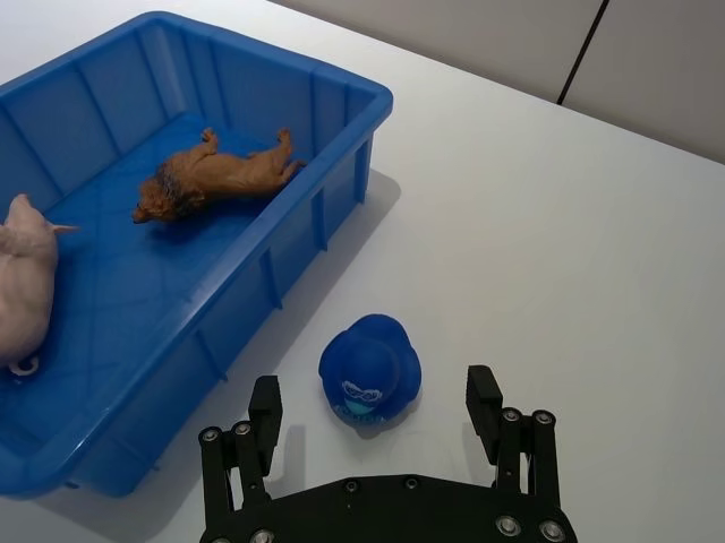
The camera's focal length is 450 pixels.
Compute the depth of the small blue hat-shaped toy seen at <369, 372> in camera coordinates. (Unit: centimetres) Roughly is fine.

Maybe 18 centimetres.

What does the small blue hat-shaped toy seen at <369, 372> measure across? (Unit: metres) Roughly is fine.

Probably around 0.05 metres.

